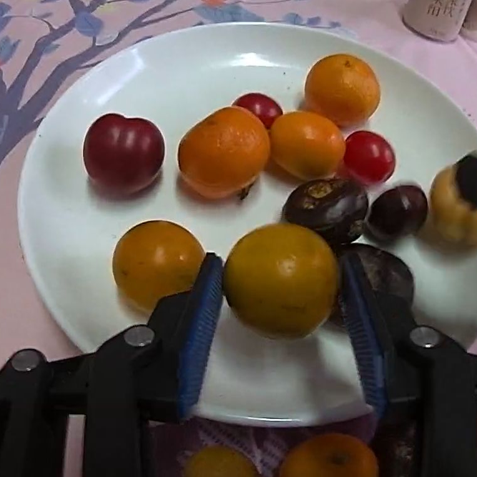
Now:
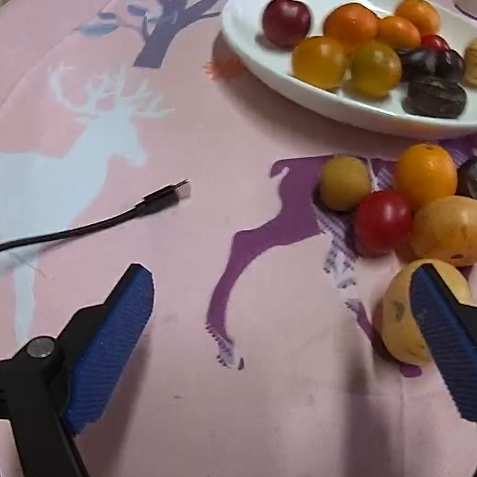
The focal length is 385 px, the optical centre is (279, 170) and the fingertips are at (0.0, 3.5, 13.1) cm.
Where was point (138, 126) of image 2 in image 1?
out of view
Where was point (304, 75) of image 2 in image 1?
[128, 293]
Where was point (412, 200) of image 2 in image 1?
out of view
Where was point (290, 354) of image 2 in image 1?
out of view
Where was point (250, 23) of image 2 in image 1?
[71, 158]
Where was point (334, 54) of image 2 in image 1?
[176, 258]
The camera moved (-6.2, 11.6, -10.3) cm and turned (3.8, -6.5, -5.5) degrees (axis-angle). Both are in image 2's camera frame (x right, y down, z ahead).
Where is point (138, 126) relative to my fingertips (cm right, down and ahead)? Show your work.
In image 1: out of view, so can't triangulate
Depth by eye: about 22.9 cm
Right of the camera: about -8.8 cm
Down from the camera: about -2.8 cm
Offset = (right, down, depth) - fingertips = (-8.8, -2.8, 22.9) - (0.0, 3.5, 13.1) = (-8.8, -6.3, 9.8) cm
Between the fingers? no
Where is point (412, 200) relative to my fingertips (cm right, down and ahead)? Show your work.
In image 1: out of view, so can't triangulate
Depth by eye: about 18.6 cm
Right of the camera: about 6.7 cm
Down from the camera: about 1.5 cm
Offset = (right, down, depth) - fingertips = (6.7, 1.5, 18.6) - (0.0, 3.5, 13.1) = (6.7, -2.0, 5.5) cm
Between the fingers? no
